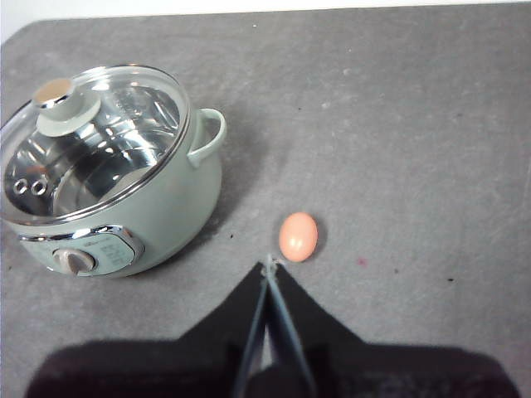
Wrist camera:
Are my finger tips less than 60 centimetres off from the egg? -> Yep.
